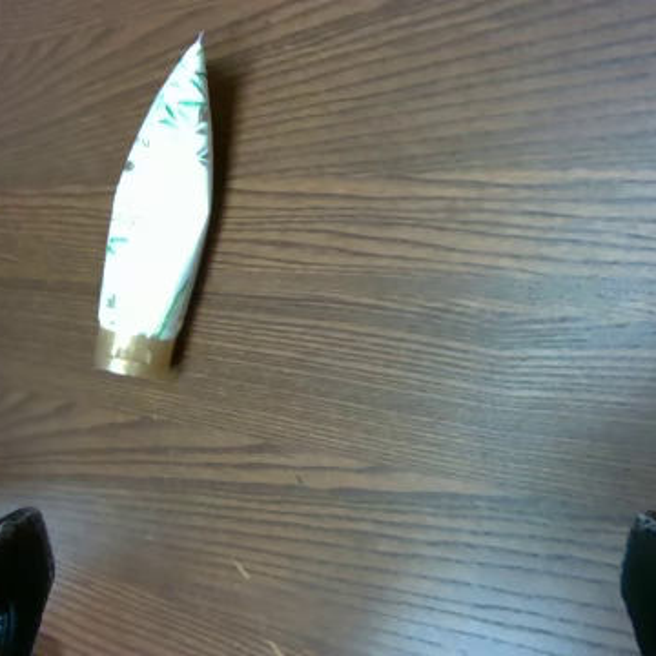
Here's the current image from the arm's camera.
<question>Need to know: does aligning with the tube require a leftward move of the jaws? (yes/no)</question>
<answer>yes</answer>
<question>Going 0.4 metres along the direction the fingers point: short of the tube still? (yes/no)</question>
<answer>no</answer>
